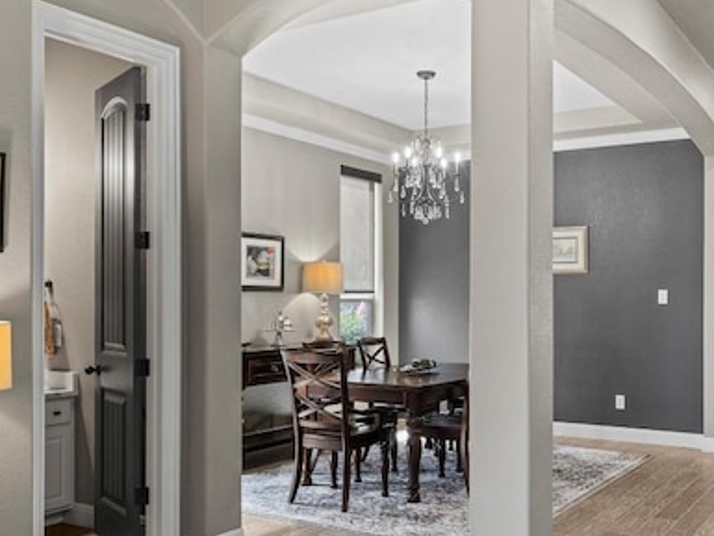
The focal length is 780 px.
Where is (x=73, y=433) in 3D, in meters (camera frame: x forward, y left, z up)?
(4.58, 1.59, -0.94)

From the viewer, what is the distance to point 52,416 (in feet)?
14.7

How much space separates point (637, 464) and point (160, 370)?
3774mm

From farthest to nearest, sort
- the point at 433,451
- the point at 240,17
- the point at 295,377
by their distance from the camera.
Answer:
the point at 433,451, the point at 295,377, the point at 240,17

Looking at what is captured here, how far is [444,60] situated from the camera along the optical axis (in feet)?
18.6

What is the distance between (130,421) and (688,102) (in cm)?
394

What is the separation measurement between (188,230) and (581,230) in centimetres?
445

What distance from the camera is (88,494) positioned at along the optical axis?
449 centimetres

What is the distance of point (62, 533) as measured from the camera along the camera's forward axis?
4.38 metres

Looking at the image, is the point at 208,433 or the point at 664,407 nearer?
the point at 208,433

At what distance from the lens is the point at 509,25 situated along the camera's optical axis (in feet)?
9.54

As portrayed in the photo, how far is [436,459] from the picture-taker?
6011 millimetres

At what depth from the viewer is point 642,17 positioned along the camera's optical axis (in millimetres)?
4076

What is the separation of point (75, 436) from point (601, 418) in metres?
4.55

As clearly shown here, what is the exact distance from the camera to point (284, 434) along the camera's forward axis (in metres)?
6.36

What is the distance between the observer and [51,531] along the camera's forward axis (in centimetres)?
442

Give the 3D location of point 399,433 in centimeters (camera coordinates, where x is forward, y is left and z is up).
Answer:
(712, -39, -151)

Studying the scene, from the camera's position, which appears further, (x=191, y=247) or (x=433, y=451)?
(x=433, y=451)

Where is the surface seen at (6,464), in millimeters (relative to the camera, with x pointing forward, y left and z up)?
(2995, 1278, -725)

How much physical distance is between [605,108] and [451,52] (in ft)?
6.78

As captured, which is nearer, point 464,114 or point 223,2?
point 223,2

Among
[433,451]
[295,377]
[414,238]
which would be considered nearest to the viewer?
[295,377]

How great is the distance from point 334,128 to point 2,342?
189 inches
